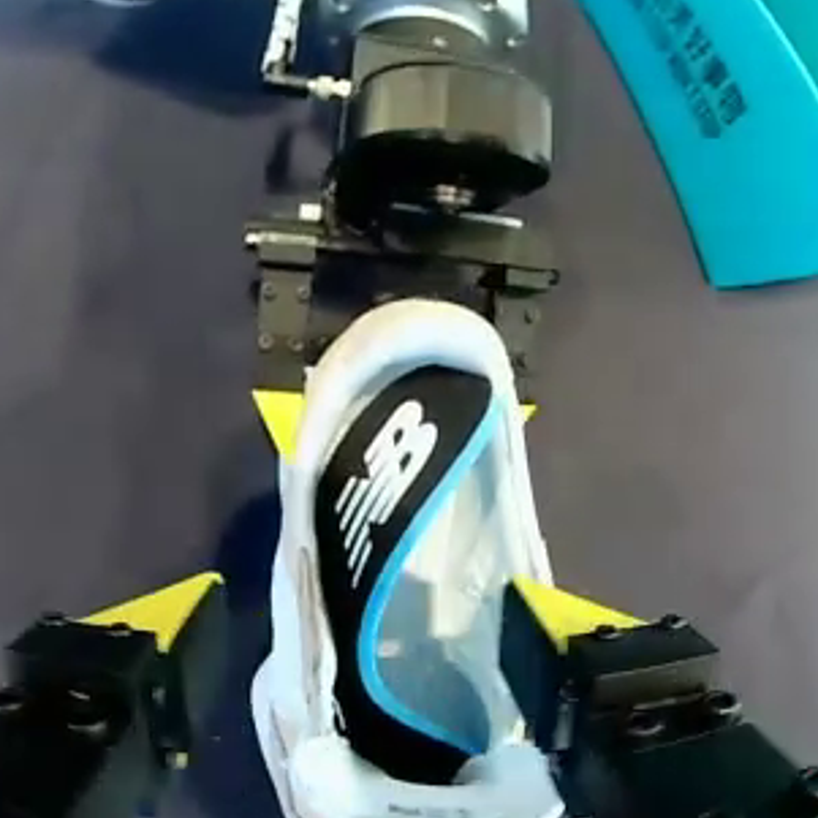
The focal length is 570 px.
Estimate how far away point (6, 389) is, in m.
0.256
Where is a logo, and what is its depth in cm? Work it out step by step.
Pixel: (398, 452)
Edge pixels: (343, 548), (420, 410)
Span in the image = √((420 - 343)² + (548 - 410)²) = 158 px
Real span ≈ 5.0 cm
Depth = focal length × real span / span in the image = 570 × 5.0 / 158 = 18.0 cm
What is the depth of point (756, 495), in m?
0.296
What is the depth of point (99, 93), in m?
0.300
